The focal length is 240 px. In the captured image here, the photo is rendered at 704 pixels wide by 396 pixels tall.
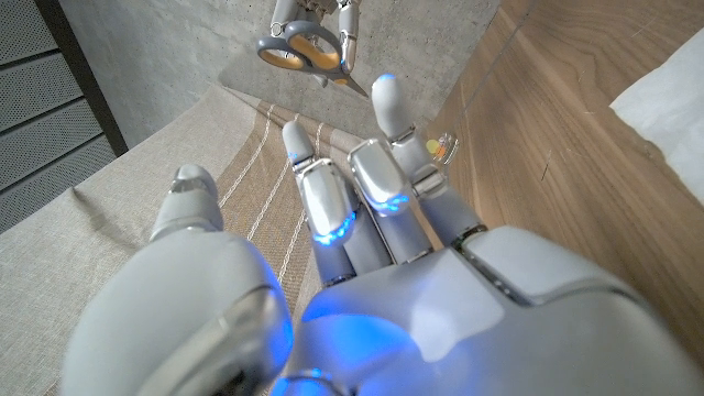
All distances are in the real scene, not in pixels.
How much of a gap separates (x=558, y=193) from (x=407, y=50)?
0.67 metres

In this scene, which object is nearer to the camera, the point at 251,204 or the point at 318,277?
the point at 318,277

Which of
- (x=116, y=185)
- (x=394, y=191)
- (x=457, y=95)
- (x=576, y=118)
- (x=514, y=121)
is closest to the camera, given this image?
(x=394, y=191)

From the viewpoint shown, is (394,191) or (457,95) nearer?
(394,191)

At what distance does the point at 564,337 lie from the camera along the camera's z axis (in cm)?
4.6

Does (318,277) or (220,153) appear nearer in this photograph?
(318,277)

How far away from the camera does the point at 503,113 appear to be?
0.44 meters

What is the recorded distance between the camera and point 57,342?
407 mm

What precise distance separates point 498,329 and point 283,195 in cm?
72.9

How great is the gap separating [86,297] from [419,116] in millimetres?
979

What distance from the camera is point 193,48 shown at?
95.9 centimetres

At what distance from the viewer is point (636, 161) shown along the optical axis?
0.20m

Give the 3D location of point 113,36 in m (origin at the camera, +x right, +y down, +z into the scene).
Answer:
(-0.961, -0.633, 1.010)

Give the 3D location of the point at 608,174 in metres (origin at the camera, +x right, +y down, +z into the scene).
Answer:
(0.238, -0.025, 0.222)

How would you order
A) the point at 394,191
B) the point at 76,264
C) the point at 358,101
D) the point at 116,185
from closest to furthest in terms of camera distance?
the point at 394,191 < the point at 76,264 < the point at 116,185 < the point at 358,101

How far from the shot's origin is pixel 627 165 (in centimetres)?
21.0

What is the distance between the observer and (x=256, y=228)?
0.65 m

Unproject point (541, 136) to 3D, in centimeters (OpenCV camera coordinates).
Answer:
(25.7, -8.1, 32.2)

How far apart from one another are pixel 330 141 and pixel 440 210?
89.0 centimetres

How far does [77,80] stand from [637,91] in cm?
179.4

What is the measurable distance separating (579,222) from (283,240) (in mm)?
577

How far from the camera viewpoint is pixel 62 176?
1.19m

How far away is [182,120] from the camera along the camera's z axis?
0.82 metres
